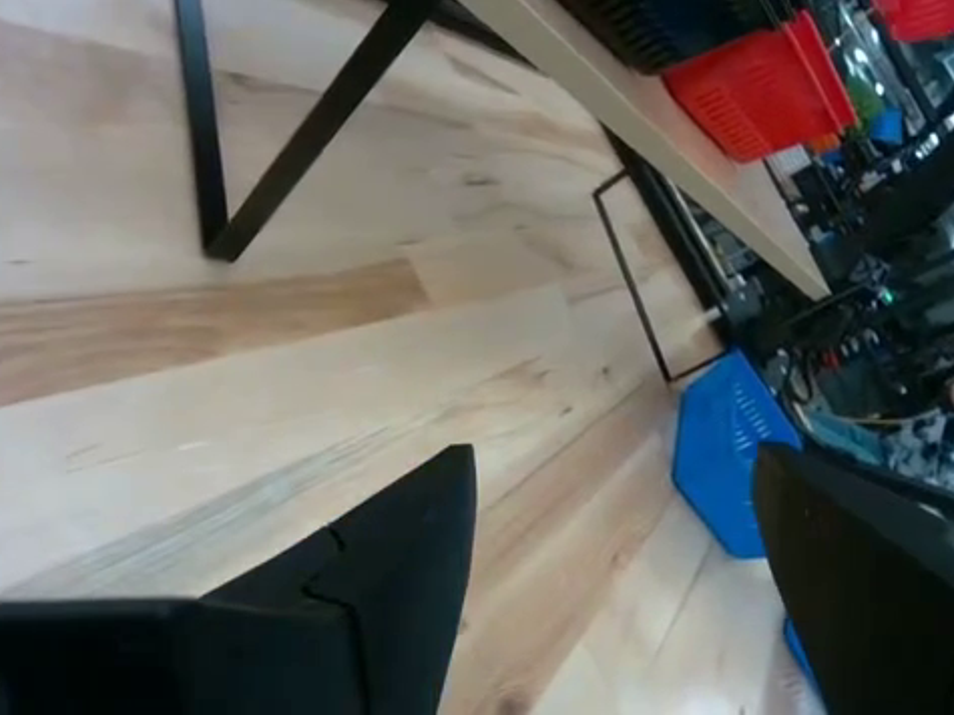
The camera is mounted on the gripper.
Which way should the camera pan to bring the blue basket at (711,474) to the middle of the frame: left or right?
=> right
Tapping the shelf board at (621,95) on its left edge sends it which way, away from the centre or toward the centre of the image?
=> away from the centre
